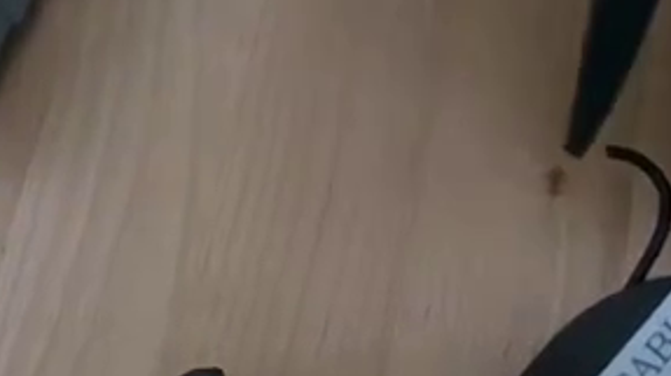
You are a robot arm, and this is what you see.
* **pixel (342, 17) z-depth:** 7.0in
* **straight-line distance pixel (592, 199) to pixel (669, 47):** 1.6in
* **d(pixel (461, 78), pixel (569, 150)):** 1.3in
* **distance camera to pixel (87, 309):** 6.4in
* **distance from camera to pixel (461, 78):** 6.6in
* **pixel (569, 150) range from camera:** 5.7in
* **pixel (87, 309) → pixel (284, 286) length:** 1.6in
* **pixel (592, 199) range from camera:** 6.1in
